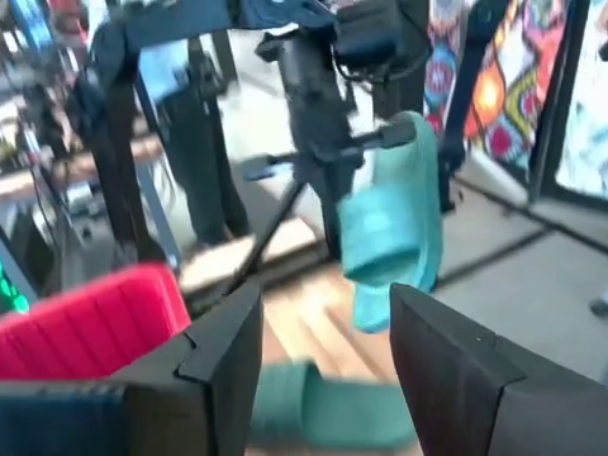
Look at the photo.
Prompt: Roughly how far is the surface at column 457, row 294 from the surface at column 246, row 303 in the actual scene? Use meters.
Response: Estimated: 1.90 meters.

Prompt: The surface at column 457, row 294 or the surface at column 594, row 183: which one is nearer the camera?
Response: The surface at column 457, row 294, it seems.

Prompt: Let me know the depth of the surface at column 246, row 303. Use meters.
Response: The depth is 0.09 meters.

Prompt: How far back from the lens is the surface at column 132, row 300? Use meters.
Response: I'd estimate 0.52 meters.

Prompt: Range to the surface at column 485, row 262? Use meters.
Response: The camera is 1.99 meters from the surface at column 485, row 262.

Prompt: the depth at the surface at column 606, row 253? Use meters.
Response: It's about 1.91 meters away.

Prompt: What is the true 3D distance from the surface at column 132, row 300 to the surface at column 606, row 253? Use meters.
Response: It comes to 2.14 meters.

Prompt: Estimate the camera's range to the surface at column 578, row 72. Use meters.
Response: Looks like 2.09 meters.

